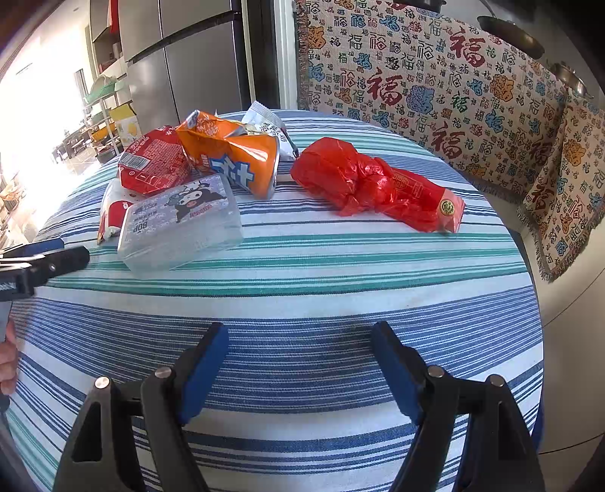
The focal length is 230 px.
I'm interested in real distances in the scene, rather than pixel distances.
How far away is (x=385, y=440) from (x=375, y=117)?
82.0cm

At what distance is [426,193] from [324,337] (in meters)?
0.135

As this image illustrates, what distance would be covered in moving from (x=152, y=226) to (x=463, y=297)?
212mm

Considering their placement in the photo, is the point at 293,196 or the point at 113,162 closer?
the point at 293,196

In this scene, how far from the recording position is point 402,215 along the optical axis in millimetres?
166

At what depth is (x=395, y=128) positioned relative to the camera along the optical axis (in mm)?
631

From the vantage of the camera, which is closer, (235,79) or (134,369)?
(134,369)

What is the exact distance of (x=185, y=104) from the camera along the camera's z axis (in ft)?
2.577

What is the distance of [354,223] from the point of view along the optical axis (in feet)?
0.559

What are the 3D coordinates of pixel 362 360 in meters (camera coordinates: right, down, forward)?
(0.033, 0.050, 0.108)

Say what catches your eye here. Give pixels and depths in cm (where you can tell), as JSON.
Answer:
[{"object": "clear plastic box", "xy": [182, 223]}, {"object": "striped cloth", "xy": [340, 273], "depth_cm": 14.2}, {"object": "crumpled red plastic bag", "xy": [378, 186], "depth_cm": 15.0}, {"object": "orange snack bag", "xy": [231, 151], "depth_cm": 13.9}, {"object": "steel fridge", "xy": [189, 64]}, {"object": "patterned throw", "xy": [435, 83]}]

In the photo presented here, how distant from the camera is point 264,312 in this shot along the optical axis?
0.126m

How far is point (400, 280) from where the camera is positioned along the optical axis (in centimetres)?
13.8

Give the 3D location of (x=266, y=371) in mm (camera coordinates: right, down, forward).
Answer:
(-16, 55, 105)

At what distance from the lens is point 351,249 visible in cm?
15.4

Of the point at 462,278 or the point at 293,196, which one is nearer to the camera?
the point at 462,278

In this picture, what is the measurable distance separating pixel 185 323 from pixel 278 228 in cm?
9.1

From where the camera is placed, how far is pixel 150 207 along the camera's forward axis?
0.141 metres
